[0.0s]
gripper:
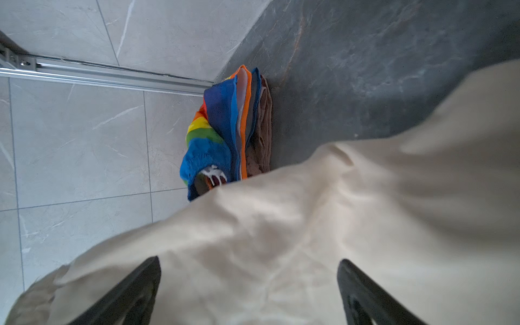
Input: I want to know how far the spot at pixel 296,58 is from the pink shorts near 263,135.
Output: The distance from the spot at pixel 296,58 to the pink shorts near 263,135 is 10.4 centimeters.
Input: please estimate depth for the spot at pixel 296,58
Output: Looking through the camera, the spot at pixel 296,58 is about 21.8 centimeters away.
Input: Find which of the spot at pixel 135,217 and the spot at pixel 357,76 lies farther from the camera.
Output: Between the spot at pixel 135,217 and the spot at pixel 357,76, the greater distance from the camera belongs to the spot at pixel 135,217.
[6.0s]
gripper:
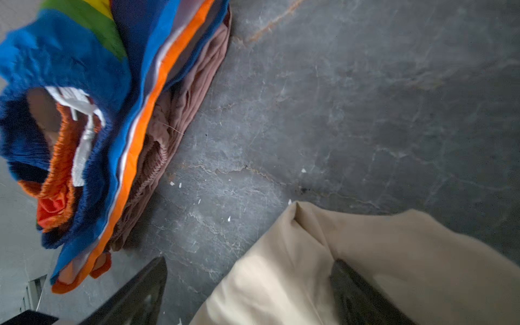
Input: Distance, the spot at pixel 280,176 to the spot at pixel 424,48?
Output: The segment joining the spot at pixel 280,176 and the spot at pixel 424,48 has a length of 11.1 centimeters.
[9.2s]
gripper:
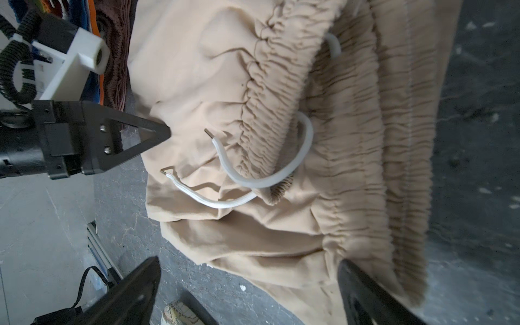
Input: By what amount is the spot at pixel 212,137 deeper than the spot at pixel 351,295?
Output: Compared with the spot at pixel 351,295, the spot at pixel 212,137 is farther from the lens by 5.0 centimeters.
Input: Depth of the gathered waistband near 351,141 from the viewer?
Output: In camera coordinates, the gathered waistband near 351,141 has a depth of 9.5 centimeters.
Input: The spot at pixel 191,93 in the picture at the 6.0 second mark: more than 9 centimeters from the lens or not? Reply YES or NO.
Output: YES
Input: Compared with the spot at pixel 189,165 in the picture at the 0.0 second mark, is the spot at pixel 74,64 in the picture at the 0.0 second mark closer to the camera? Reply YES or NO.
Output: NO
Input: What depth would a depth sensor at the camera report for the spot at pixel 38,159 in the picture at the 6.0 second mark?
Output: Measured from the camera, the spot at pixel 38,159 in the picture at the 6.0 second mark is 15.9 centimeters away.
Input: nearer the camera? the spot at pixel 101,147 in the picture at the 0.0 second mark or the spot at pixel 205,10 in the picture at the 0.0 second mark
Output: Between the spot at pixel 101,147 in the picture at the 0.0 second mark and the spot at pixel 205,10 in the picture at the 0.0 second mark, the one closer to the camera is the spot at pixel 205,10 in the picture at the 0.0 second mark.
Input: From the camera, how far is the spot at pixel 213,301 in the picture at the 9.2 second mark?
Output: The distance between the lens and the spot at pixel 213,301 in the picture at the 9.2 second mark is 22.7 centimeters.
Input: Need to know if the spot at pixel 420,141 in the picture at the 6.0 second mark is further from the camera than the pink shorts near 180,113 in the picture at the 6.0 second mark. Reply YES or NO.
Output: NO
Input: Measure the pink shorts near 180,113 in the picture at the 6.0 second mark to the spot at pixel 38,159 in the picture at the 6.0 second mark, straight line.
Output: From the pink shorts near 180,113 in the picture at the 6.0 second mark to the spot at pixel 38,159 in the picture at the 6.0 second mark it is 12.5 centimeters.
